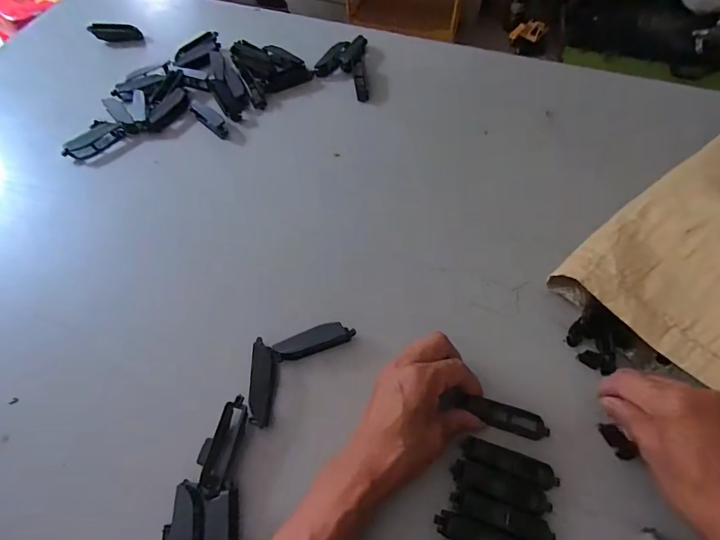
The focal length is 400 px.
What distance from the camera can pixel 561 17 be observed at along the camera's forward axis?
1.403 metres

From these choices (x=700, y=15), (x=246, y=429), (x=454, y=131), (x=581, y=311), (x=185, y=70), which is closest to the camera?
(x=246, y=429)

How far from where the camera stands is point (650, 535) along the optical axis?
287mm

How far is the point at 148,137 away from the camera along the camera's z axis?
50.4 centimetres

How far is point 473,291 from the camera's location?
40.1cm

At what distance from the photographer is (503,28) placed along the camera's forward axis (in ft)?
5.161

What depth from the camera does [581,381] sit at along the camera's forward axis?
343 millimetres

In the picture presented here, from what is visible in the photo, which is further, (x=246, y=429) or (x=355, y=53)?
(x=355, y=53)

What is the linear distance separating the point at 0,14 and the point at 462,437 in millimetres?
1272

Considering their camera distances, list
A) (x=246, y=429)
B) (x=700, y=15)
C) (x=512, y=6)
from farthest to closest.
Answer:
(x=512, y=6) > (x=700, y=15) > (x=246, y=429)

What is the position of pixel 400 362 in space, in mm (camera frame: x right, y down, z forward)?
(32, 71, 306)

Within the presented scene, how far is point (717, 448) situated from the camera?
0.236m

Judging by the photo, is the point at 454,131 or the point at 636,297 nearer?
the point at 636,297

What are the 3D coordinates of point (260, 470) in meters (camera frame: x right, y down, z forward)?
(-0.081, 0.163, 0.322)

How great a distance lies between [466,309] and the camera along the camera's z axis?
1.292ft

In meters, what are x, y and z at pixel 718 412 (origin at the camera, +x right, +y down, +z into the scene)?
(0.221, 0.088, 0.245)

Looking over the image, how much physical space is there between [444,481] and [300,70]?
0.533 m

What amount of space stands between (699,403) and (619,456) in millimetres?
92

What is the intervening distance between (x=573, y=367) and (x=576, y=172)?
0.242 m

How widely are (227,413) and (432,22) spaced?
1651 millimetres

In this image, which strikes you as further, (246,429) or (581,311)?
(581,311)

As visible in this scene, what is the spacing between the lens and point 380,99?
0.526 m

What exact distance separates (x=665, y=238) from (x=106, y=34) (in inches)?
31.06
